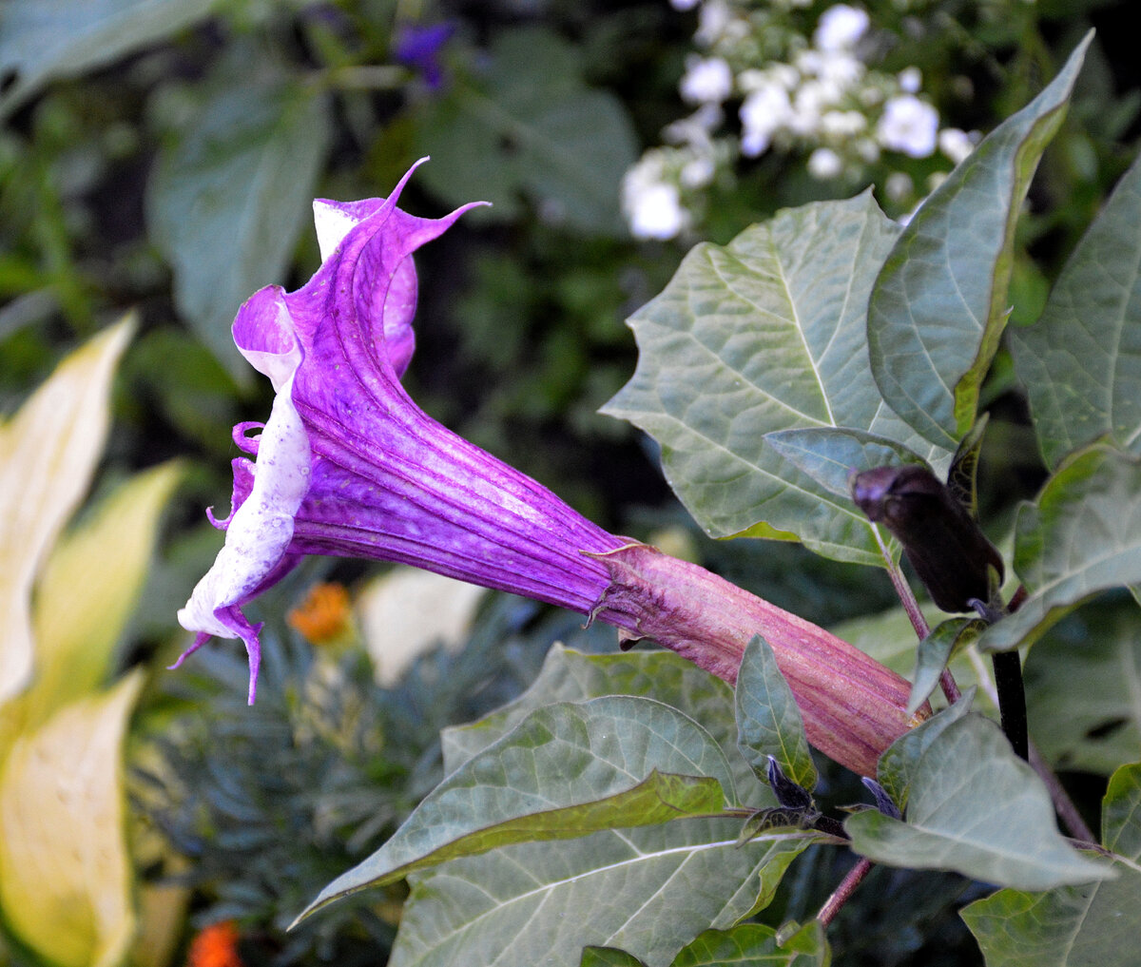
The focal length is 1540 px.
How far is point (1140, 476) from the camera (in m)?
0.280
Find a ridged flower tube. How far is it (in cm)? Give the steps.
Location: (467, 497)
Edge pixels: (233, 332), (889, 743)
Apparent span = √((889 − 233)² + (743 − 332)²) = 774 px
Physical span ≈ 16.8 cm
Distance from the camera = focal length × physical span ÷ apparent span = 1540 × 16.8 ÷ 774 = 33.4 cm
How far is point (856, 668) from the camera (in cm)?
33.3
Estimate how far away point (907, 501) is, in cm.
28.1
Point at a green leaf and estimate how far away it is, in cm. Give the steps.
Location: (558, 784)
Edge pixels: (301, 915), (708, 737)
Apparent span = √((708 − 301)² + (915 − 737)²) = 444 px
Physical span ≈ 9.2 cm
Distance from the camera = focal length × physical span ÷ apparent span = 1540 × 9.2 ÷ 444 = 31.9 cm
